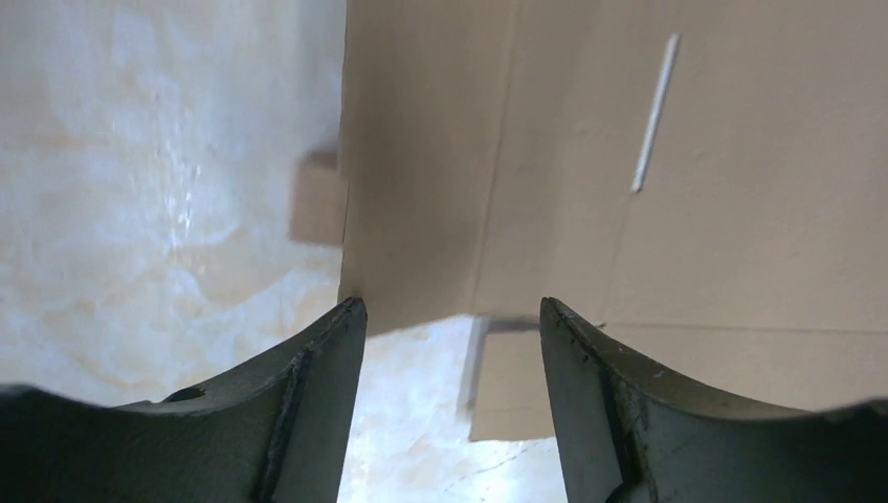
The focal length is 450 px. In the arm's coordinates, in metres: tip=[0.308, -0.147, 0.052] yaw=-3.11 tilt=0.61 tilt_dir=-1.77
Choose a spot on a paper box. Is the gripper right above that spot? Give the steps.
Paper box: pixel (628, 168)
Going straight down, the gripper lands at: (437, 274)
Offset right in the picture ≈ 0.079 m
Offset up in the picture ≈ 0.043 m
Picture right, in the arm's axes = (cos(yaw), sin(yaw)) = (cos(-3.11), sin(-3.11)) = (-1.000, -0.032)
Picture up, in the arm's axes = (-sin(yaw), cos(yaw)) = (0.032, -1.000)
Move = offset right × picture right + offset up × picture up = 0.079 × (-1.000, -0.032) + 0.043 × (0.032, -1.000) = (-0.078, -0.046) m
Target = tip + move = (0.308, -0.147) + (-0.078, -0.046) = (0.230, -0.193) m
Distance to move = √((-0.078)² + (-0.046)²) = 0.091 m
Lined up (within 0.02 m)? 0.091 ≥ 0.02, so no
